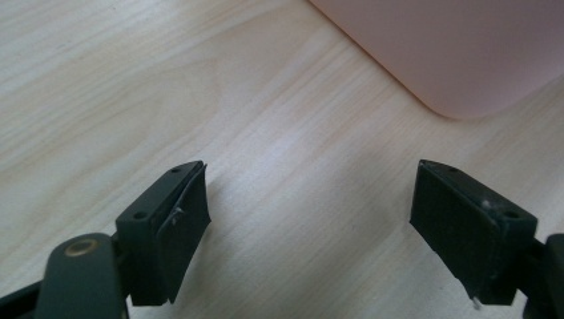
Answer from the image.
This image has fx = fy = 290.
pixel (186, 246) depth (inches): 3
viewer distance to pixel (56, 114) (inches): 5
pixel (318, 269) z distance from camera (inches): 4
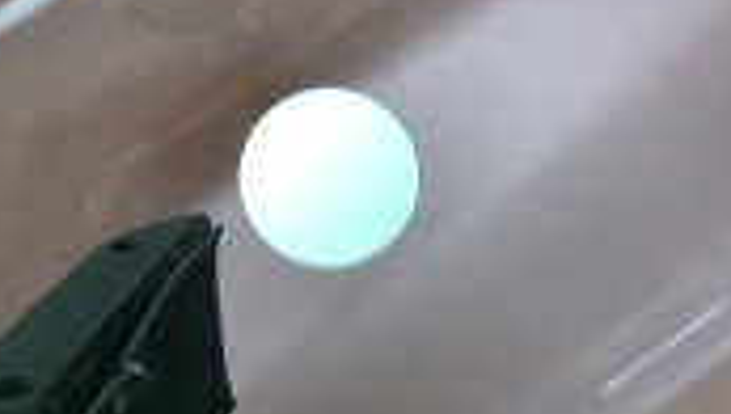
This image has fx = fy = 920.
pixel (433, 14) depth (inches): 10
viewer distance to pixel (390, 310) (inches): 10
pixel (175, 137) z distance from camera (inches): 10
